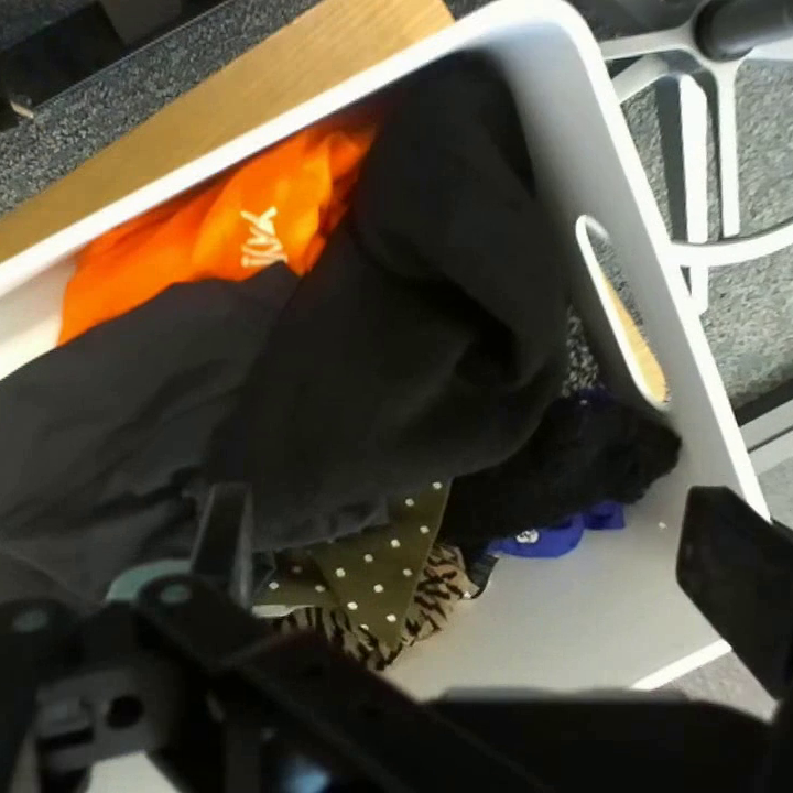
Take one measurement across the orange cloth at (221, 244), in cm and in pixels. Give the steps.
True size ≈ 17.4 cm
Opposite edges: (59, 329), (356, 174)
Size in pixels = sqrt((356 - 59)^2 + (329 - 174)^2) = 335 px
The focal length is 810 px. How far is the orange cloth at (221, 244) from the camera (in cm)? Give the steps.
Distance from the camera = focal length * true size / size in pixels = 810 * 17.4 / 335 = 42.1 cm
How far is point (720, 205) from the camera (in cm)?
100.1
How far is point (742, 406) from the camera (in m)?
1.33
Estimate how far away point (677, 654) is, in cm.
37.3
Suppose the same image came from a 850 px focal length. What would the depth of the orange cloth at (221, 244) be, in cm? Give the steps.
Distance from the camera = focal length * true size / size in pixels = 850 * 17.4 / 335 = 44.1 cm
